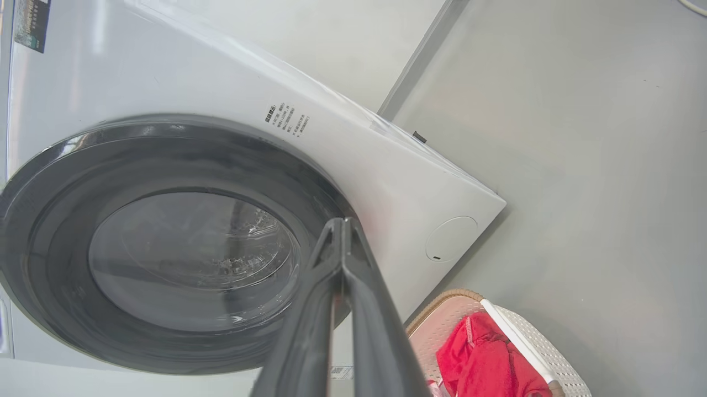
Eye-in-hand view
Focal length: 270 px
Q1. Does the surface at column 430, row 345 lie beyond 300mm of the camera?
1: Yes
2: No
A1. 1: Yes

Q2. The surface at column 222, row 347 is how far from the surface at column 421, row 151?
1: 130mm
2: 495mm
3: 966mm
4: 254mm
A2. 2: 495mm

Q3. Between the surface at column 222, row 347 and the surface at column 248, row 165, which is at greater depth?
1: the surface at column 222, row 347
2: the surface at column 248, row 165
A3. 1: the surface at column 222, row 347

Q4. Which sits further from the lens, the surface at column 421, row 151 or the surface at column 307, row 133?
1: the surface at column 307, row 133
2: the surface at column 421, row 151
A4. 2: the surface at column 421, row 151

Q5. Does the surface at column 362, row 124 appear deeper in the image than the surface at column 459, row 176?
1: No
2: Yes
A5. 1: No

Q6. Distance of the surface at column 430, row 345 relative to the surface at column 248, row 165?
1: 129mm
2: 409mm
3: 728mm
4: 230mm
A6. 2: 409mm

